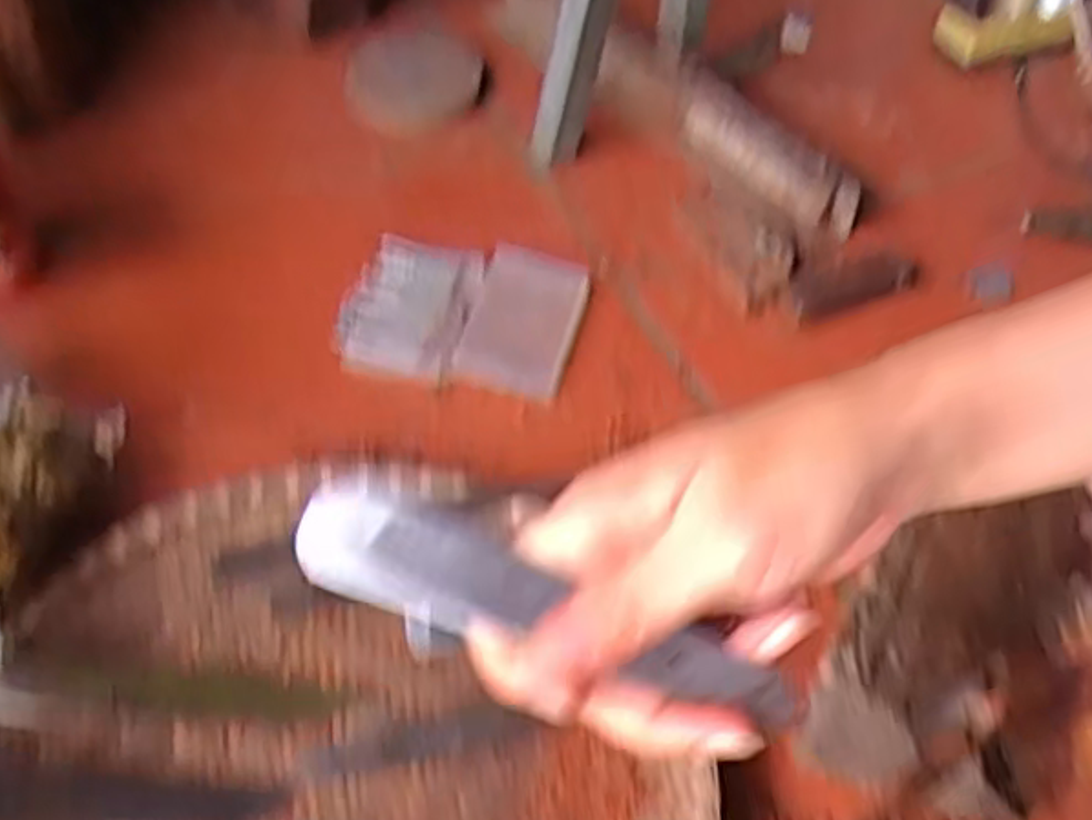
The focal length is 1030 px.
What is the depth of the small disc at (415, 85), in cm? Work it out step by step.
Edge pixels: (345, 75), (485, 75)
Real span ~ 10.3 cm
Span in pixels = 485 - 345 = 140 px
Distance from the camera = focal length * real span / span in pixels = 1030 * 10.3 / 140 = 75.8 cm
